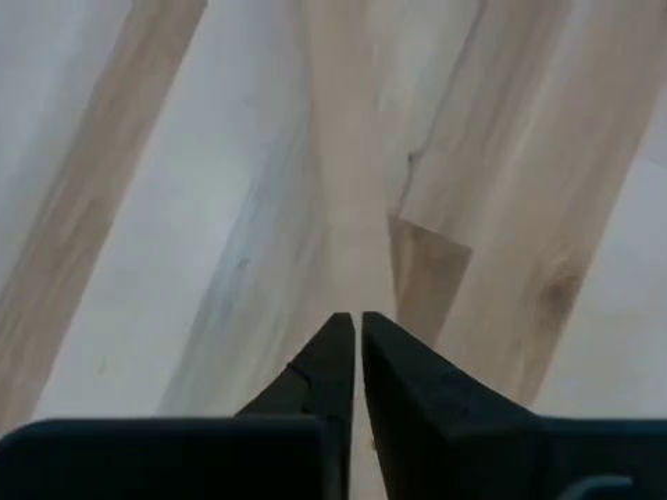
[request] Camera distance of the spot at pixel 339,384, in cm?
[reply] About 6.9 centimeters.
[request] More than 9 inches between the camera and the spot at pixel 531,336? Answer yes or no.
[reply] no
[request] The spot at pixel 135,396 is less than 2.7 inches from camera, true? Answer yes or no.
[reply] no
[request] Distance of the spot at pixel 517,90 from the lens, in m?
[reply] I'd estimate 0.175 meters.
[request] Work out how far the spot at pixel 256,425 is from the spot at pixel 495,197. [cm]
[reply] 15.8 centimeters or so.
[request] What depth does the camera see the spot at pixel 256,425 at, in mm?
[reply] 35 millimeters or so.
